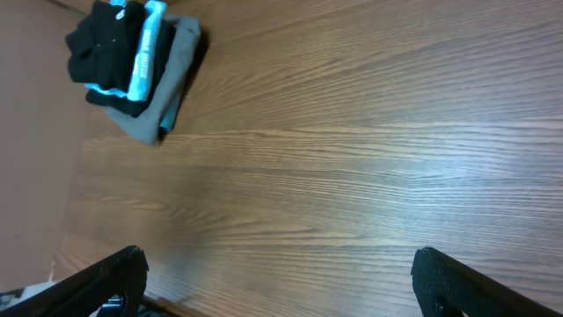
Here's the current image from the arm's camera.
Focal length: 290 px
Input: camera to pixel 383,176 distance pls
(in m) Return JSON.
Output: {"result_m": 0.407}
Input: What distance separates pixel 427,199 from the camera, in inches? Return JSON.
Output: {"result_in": 14.7}
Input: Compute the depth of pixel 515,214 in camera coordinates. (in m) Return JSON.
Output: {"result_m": 0.325}
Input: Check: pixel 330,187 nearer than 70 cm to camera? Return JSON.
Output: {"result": true}
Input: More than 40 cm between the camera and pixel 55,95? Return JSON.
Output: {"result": true}
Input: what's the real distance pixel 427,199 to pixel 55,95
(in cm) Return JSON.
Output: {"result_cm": 101.5}
